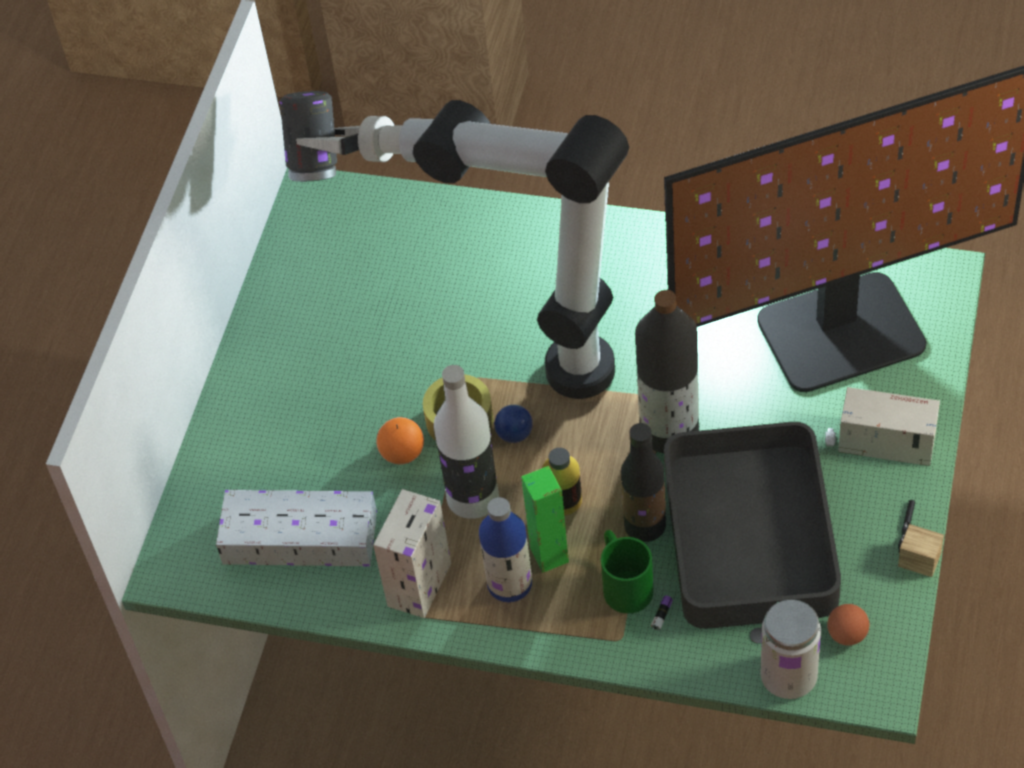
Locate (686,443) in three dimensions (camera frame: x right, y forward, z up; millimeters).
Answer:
(253, 3270, -86)

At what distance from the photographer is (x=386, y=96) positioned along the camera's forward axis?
4504mm

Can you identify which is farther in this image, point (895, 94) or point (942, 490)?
point (895, 94)

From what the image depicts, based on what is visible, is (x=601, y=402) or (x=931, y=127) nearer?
(x=931, y=127)

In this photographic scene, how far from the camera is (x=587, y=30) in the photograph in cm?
479.3

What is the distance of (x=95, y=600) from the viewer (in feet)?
13.253

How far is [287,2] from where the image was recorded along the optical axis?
4.501 m

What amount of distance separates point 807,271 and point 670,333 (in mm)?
276

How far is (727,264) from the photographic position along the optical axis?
3.180 meters

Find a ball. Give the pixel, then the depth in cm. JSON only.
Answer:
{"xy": [513, 423], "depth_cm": 329.3}

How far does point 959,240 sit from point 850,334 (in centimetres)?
21.6

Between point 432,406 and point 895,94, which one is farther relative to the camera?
point 895,94

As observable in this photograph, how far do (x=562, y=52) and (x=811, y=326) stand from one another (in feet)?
4.988

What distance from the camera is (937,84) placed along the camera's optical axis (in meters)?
4.626

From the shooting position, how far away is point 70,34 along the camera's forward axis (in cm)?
473.3

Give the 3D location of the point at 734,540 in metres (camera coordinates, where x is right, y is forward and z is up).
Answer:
(0.316, 3.206, -0.222)

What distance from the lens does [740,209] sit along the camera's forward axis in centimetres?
309.4

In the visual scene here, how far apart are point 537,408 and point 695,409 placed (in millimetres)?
255
